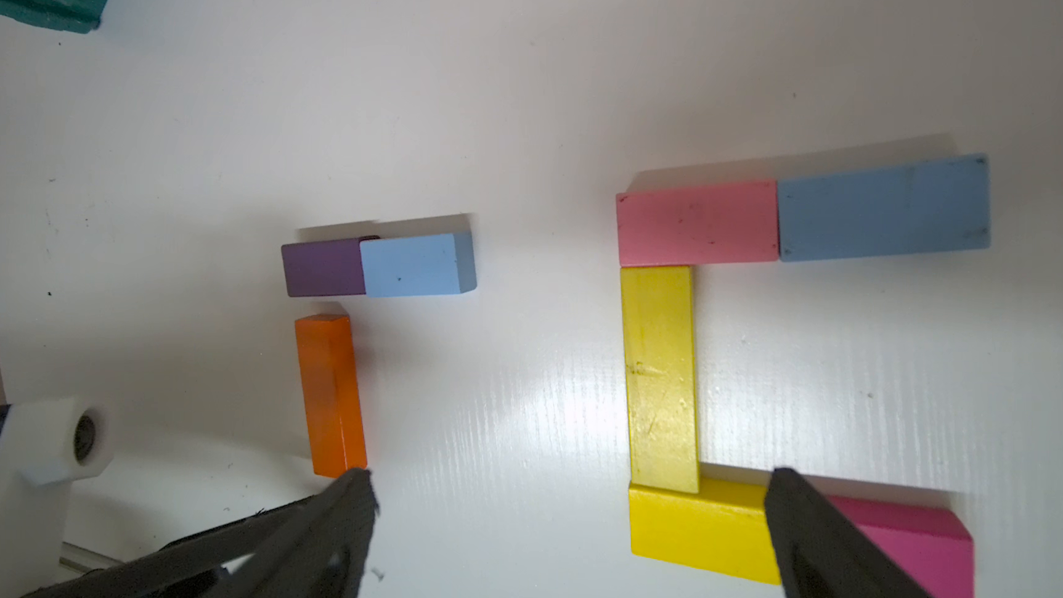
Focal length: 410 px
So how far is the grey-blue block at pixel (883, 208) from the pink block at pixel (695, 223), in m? 0.06 meters
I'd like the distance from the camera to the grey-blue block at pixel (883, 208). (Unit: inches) 6 inches
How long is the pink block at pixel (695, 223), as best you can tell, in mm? 59 millimeters
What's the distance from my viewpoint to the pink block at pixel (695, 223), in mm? 162 millimeters
